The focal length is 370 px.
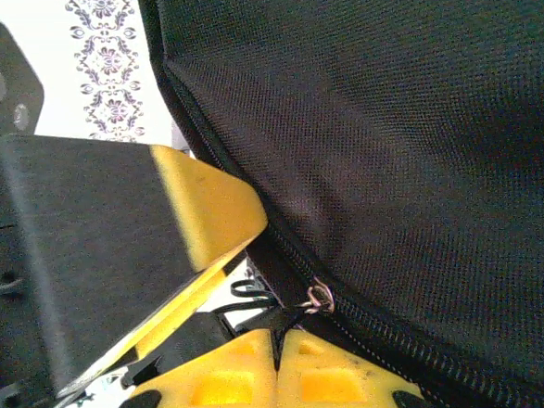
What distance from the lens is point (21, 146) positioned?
0.260 ft

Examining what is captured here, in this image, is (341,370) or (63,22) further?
(63,22)

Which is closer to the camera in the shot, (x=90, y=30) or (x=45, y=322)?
(x=45, y=322)

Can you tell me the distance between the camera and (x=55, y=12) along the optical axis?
1.234ft

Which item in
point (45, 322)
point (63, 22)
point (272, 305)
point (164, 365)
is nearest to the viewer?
point (45, 322)

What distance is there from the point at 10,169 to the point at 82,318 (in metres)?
0.036

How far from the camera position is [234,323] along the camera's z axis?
1.017 ft

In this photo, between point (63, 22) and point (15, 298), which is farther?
point (63, 22)

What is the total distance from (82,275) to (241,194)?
5.2 centimetres

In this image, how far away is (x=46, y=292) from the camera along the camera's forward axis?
0.069 meters

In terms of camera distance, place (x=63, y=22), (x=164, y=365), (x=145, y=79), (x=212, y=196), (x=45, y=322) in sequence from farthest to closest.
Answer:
1. (x=145, y=79)
2. (x=63, y=22)
3. (x=164, y=365)
4. (x=212, y=196)
5. (x=45, y=322)

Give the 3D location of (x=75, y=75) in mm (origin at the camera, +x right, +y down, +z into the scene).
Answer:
(-221, -144, 412)

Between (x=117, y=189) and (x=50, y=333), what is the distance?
0.032 meters

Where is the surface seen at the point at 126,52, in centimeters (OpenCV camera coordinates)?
(-17.1, -17.8, 43.2)

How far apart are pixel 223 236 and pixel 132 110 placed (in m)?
0.428

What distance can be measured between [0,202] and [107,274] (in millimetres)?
35

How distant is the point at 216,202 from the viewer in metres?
0.099

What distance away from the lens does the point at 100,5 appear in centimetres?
39.6

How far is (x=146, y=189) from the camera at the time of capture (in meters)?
0.084

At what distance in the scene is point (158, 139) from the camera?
506mm

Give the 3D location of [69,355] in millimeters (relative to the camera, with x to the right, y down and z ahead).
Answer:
(-38, 29, 68)

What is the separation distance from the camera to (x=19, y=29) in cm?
36.6

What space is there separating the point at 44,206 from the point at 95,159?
0.015m
